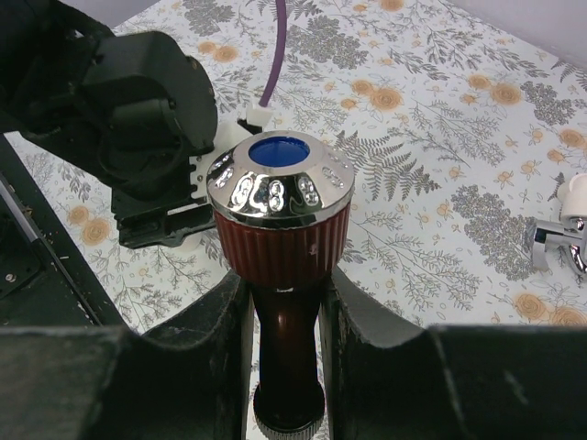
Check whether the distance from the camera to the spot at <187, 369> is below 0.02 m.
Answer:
no
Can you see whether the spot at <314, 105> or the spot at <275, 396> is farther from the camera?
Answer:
That would be the spot at <314, 105>.
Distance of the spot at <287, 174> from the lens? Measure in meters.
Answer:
Looks like 0.083 m.
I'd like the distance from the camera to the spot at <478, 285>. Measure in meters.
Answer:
0.406 m, roughly.
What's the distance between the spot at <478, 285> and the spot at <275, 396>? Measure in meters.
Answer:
I'd say 0.366 m.
